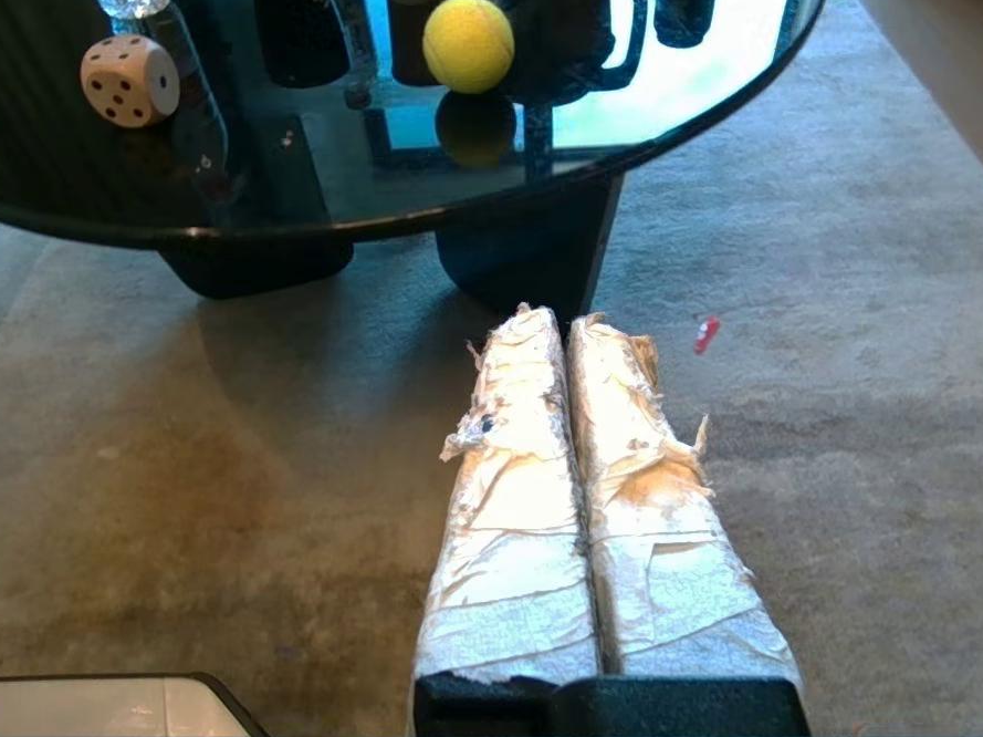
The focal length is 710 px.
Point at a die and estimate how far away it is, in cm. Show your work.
Location: (128, 80)
Opposite edges: (83, 93), (177, 70)
Size in the image = √((177 − 83)² + (93 − 70)²) = 97 px
Physical size ≈ 6.9 cm
Distance = focal length × physical size / size in the image = 710 × 6.9 / 97 = 50.5 cm
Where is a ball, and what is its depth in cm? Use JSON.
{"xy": [468, 43], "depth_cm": 50.0}
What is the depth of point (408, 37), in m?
0.615
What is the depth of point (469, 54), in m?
0.503
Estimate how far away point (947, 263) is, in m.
1.009
